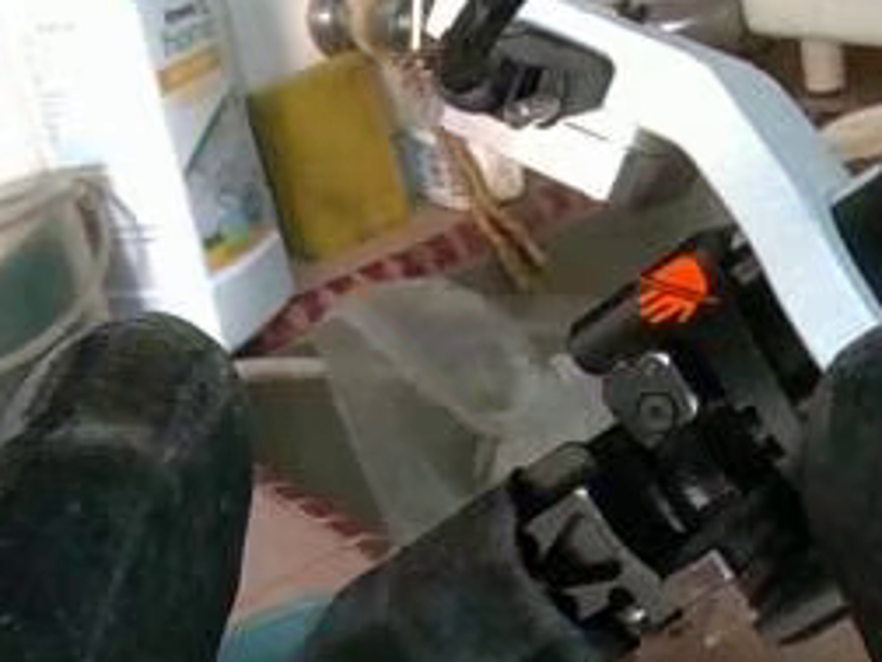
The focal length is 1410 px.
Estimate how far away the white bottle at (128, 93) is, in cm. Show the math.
Physical span ≈ 8.8 cm
Edge pixels: (36, 116), (237, 67)
Span in the image = sqrt((237 - 36)^2 + (116 - 67)^2) = 207 px
Depth = focal length * physical span / span in the image = 1410 * 8.8 / 207 = 59.9 cm
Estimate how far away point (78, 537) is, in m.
0.071
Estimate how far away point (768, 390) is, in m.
0.204
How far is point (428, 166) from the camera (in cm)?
74.2
